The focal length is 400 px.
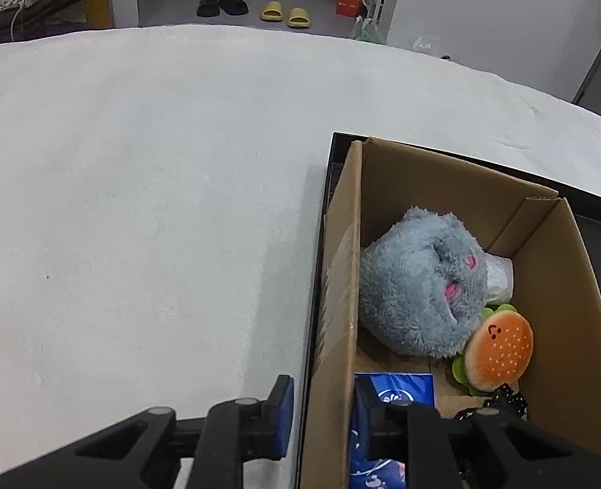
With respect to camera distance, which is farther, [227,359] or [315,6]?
[315,6]

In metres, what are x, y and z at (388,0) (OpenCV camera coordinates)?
(0.332, -1.001, 1.364)

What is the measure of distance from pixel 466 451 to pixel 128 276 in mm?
261

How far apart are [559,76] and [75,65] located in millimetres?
1769

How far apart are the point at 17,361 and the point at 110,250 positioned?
0.116 meters

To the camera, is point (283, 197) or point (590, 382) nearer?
point (590, 382)

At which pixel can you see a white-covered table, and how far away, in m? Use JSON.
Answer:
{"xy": [116, 212], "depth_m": 0.317}

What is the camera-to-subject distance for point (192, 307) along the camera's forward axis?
0.877 ft

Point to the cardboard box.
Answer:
[329,361]

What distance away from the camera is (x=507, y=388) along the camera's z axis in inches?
8.32

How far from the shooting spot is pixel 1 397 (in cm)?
20.6

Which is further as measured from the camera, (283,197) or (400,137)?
(400,137)

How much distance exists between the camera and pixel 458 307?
211 mm

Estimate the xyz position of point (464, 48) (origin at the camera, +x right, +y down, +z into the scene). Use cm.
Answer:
(64.6, -81.6, 137.9)

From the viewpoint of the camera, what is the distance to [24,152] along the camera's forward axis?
367 millimetres

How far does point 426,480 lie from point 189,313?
0.746 feet

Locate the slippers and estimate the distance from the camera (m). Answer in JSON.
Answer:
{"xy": [298, 19], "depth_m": 1.663}

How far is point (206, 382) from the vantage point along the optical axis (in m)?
0.234

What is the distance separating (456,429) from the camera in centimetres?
8.7

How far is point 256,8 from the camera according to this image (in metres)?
1.818
